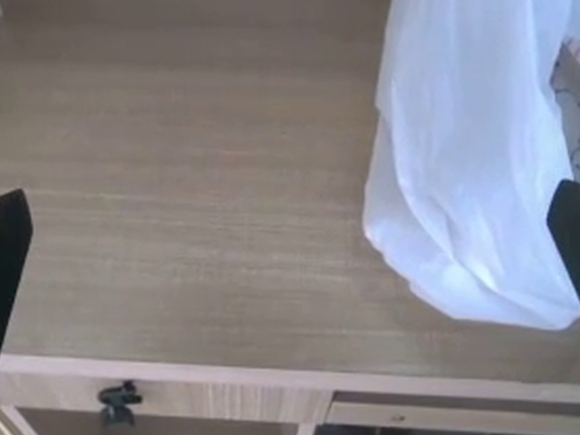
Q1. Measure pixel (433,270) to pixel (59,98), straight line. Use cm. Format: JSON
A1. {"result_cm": 31.2}

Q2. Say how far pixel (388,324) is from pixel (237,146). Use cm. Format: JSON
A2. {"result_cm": 17.3}

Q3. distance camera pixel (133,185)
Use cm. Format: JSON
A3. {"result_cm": 47.6}

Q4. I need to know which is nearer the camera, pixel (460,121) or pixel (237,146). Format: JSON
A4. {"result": "pixel (460,121)"}

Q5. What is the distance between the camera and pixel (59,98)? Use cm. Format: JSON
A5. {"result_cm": 51.9}

